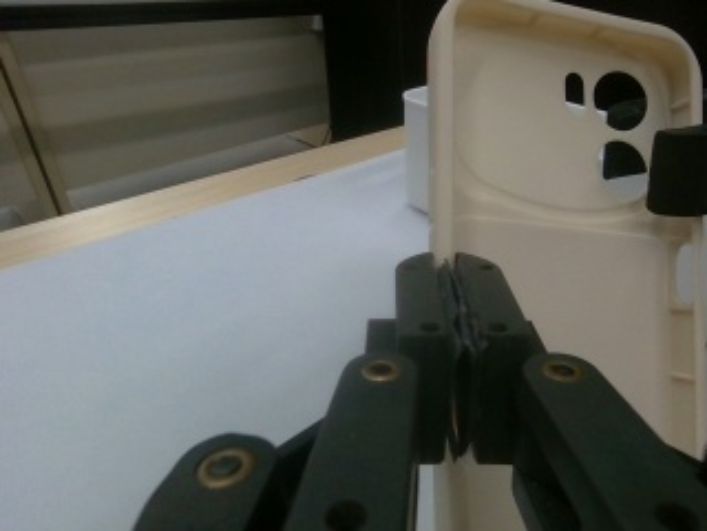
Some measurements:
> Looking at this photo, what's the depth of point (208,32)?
5 feet from the camera.
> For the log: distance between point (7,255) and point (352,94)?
Somewhere around 4 feet.
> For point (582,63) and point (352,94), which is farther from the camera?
Probably point (352,94).
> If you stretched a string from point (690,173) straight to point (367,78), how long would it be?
Approximately 4 feet.
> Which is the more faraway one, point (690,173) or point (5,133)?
It's point (5,133).
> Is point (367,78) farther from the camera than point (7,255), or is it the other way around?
The more distant is point (367,78).
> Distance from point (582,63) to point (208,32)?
The distance is about 5 feet.
